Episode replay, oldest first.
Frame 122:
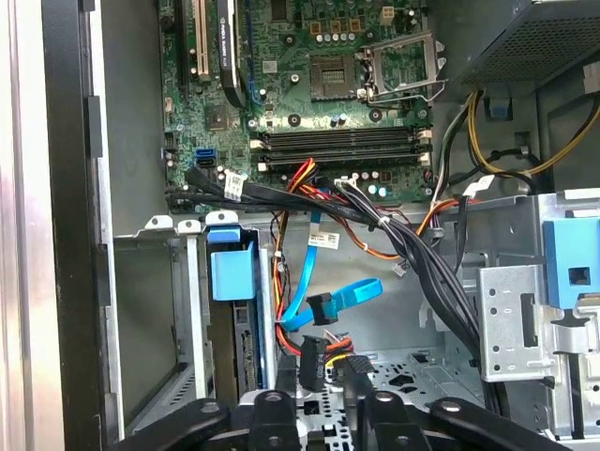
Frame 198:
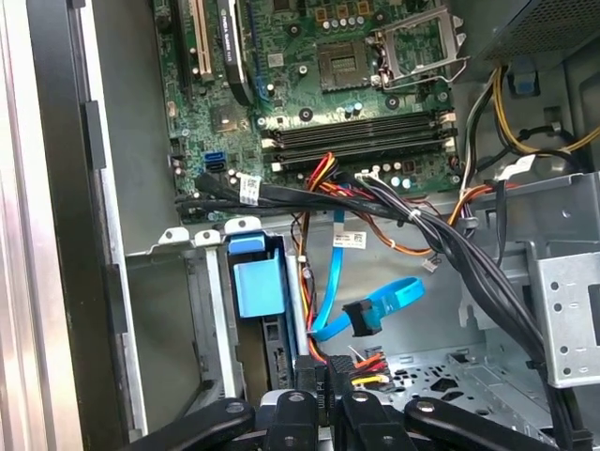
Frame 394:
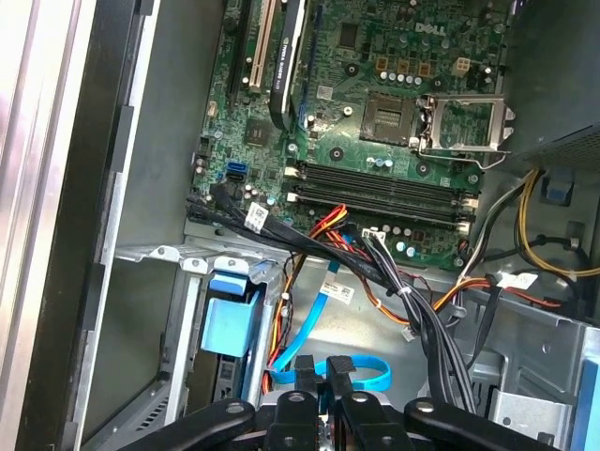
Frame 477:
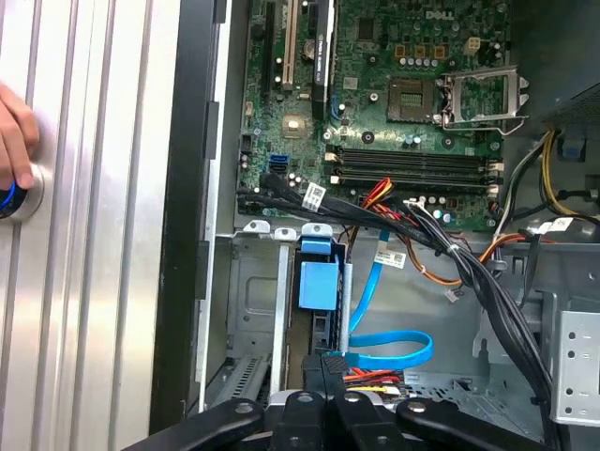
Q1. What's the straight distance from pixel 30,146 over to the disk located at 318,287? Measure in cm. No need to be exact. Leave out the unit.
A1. 36

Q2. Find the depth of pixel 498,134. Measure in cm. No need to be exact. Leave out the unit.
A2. 35

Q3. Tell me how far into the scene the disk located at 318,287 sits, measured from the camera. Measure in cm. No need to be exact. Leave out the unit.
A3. 21

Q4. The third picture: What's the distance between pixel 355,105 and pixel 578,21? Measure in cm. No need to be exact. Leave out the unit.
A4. 16

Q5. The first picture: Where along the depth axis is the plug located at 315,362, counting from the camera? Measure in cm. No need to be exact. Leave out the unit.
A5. 18

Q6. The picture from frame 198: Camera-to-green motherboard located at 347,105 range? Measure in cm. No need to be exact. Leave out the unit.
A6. 32

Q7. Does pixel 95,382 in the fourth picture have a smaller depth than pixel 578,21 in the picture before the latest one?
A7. No

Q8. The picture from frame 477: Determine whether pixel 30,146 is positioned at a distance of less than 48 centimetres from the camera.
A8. Yes

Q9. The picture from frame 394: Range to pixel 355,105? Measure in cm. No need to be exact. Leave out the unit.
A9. 33

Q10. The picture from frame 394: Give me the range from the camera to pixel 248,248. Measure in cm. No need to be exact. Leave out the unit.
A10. 34

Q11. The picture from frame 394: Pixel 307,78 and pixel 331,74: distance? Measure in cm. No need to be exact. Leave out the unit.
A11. 3

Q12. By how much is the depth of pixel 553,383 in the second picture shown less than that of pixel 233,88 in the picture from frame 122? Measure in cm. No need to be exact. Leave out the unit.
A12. 11

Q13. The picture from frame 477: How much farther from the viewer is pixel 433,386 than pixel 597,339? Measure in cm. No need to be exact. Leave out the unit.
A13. 15

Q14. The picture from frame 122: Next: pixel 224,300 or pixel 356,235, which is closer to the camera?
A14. pixel 224,300

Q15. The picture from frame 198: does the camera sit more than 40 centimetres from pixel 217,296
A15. No

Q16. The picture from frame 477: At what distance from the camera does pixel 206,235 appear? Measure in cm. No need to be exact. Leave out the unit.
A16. 20

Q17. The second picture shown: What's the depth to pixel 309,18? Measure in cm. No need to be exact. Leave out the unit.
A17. 32

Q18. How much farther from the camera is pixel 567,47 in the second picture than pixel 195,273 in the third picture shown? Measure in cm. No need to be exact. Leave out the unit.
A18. 10

